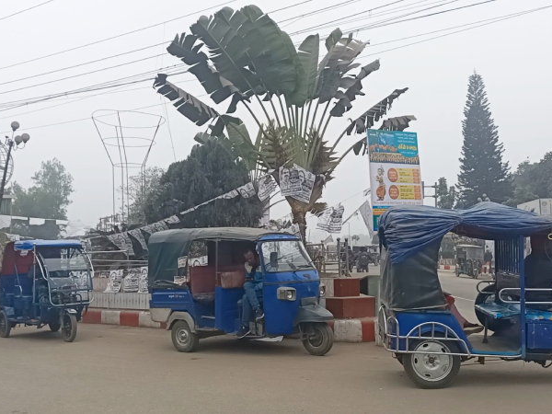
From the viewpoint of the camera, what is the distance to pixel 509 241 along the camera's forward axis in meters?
9.19

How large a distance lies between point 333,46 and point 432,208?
9.25 metres

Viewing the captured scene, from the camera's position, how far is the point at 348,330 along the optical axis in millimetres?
12395

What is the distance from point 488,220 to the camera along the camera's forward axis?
799 centimetres

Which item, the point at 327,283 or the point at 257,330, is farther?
the point at 327,283

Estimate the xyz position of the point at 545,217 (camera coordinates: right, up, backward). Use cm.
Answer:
(352, -14, -807)

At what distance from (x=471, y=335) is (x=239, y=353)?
453 centimetres

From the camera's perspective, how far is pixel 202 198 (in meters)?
20.4

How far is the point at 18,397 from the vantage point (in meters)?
8.13

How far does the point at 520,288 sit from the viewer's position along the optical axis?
8.11m

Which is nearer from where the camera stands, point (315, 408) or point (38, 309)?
point (315, 408)

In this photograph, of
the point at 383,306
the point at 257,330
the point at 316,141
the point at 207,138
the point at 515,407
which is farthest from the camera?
the point at 207,138

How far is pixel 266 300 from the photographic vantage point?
10978 millimetres

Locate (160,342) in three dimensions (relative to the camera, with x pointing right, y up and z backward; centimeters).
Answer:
(-242, -285, -1328)

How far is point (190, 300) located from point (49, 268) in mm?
4265

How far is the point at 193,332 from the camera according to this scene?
11834 millimetres

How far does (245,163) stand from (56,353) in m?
10.7

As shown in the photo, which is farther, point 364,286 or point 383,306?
point 364,286

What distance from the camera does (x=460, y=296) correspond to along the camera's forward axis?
24.0 metres

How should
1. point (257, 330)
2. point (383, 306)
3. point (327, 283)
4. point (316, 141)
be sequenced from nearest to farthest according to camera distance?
1. point (383, 306)
2. point (257, 330)
3. point (327, 283)
4. point (316, 141)

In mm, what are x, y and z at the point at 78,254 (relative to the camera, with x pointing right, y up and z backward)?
(-4629, -1113, -14938)

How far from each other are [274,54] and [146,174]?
23.3 meters

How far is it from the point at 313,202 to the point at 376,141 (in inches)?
137
